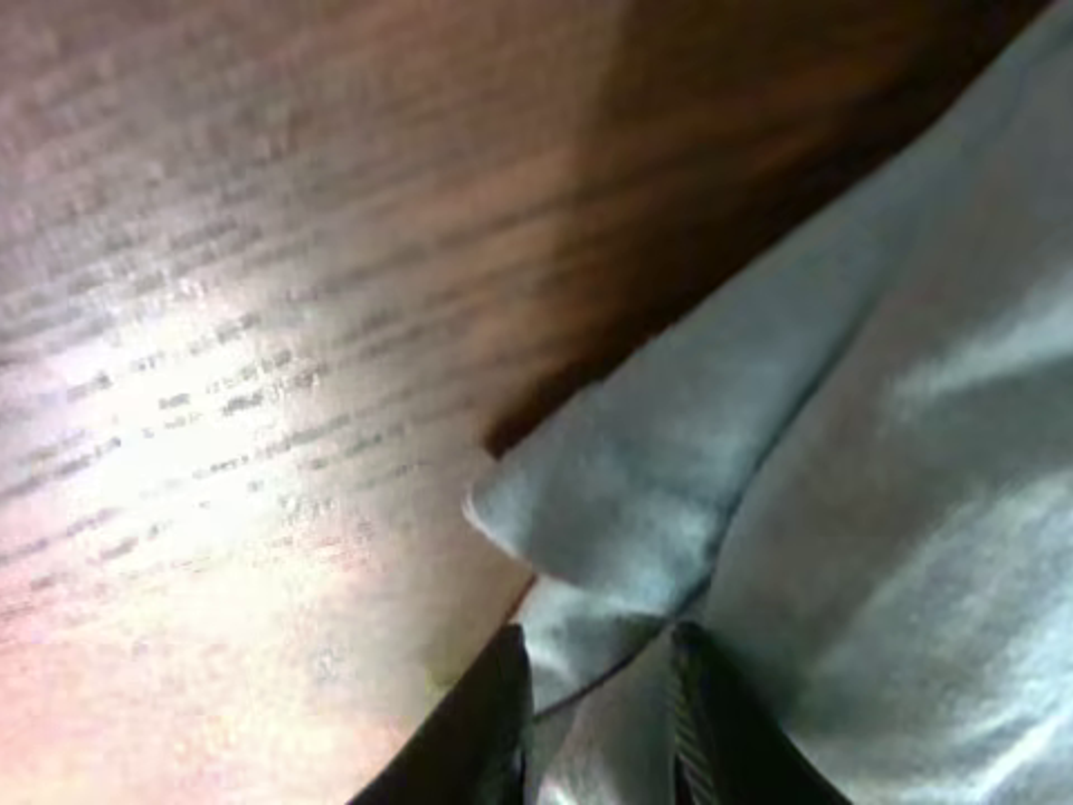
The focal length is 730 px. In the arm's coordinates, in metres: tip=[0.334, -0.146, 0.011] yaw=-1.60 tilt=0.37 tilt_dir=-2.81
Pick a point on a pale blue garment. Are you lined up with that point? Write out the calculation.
Pale blue garment: at (957, 446)
Spot straight below the gripper: (594, 632)
Offset right in the picture: about 0.034 m
Offset up in the picture: about 0.041 m
Picture right, in the arm's axes = (cos(yaw), sin(yaw)) = (cos(-1.60), sin(-1.60)) = (-0.029, -1.000)
Picture up, in the arm's axes = (-sin(yaw), cos(yaw)) = (1.000, -0.029)
Move = offset right * picture right + offset up * picture up = 0.034 * (-0.029, -1.000) + 0.041 * (1.000, -0.029) = (0.040, -0.035) m
Goal = tip + move = (0.334, -0.146) + (0.040, -0.035) = (0.374, -0.181) m
Length of the move = sqrt(0.040^2 + (-0.035)^2) = 0.053 m
Lined up (within 0.02 m)? 0.053 >= 0.02, so no
